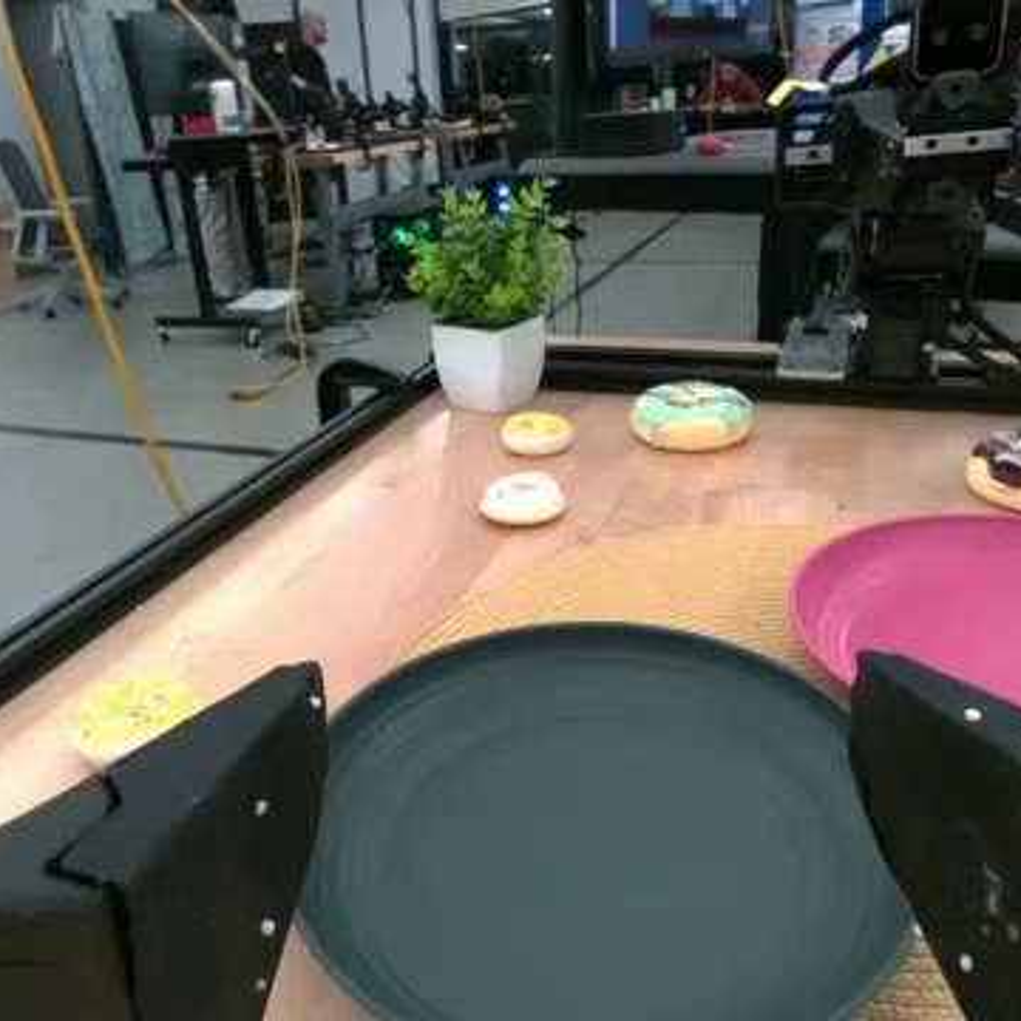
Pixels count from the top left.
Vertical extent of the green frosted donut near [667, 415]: 2.7 centimetres
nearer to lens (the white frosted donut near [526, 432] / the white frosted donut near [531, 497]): the white frosted donut near [531, 497]
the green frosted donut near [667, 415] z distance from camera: 63.1 centimetres
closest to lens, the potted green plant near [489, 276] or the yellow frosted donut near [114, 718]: the yellow frosted donut
